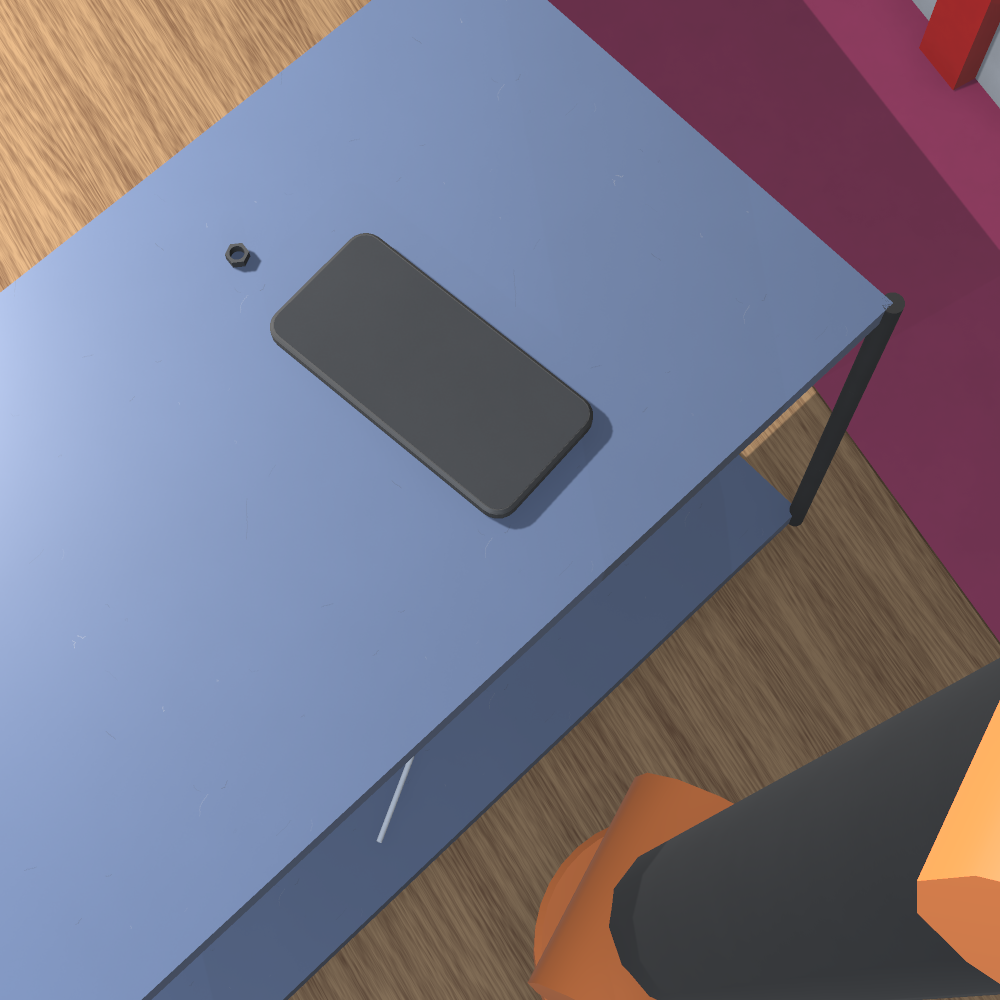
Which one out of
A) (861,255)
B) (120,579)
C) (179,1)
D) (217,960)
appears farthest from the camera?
(861,255)

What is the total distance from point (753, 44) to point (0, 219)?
1112 mm

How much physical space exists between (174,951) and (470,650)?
171mm

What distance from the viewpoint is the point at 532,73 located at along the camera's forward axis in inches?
33.74

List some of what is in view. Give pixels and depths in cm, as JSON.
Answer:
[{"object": "nut", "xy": [234, 249], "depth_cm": 82.2}]

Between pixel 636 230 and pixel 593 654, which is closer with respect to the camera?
pixel 636 230

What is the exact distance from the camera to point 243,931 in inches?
39.05

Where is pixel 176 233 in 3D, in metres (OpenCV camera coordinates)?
(-0.149, -0.123, 0.828)

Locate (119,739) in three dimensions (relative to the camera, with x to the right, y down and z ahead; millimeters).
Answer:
(-158, 100, 746)

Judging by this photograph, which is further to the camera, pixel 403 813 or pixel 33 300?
pixel 403 813

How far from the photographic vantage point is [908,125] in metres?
1.99

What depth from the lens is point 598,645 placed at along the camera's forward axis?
1.05 metres

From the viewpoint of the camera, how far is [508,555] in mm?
774

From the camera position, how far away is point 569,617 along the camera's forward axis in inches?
41.48

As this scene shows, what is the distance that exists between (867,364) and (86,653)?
39.1 cm

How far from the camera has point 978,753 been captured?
1.091ft

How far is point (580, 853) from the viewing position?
0.99 m

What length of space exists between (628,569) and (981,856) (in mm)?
759
